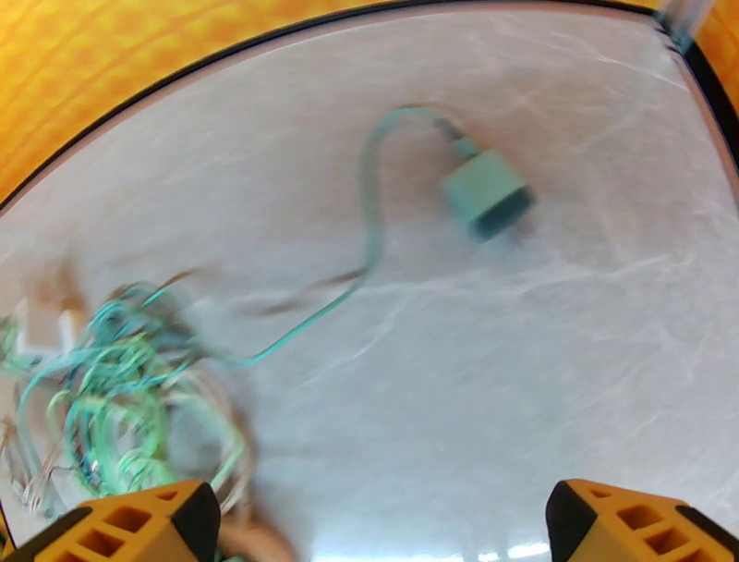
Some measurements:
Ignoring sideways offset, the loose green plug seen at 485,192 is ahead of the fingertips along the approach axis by 16.8 centimetres.
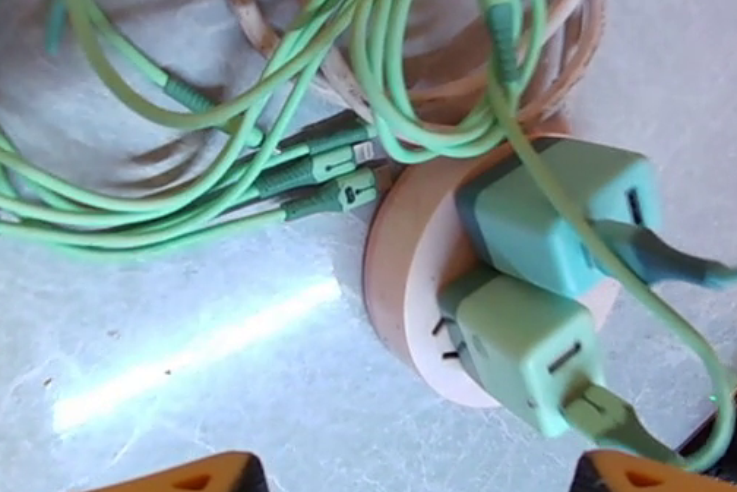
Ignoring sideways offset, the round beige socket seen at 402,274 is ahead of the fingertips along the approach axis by 9.1 centimetres.
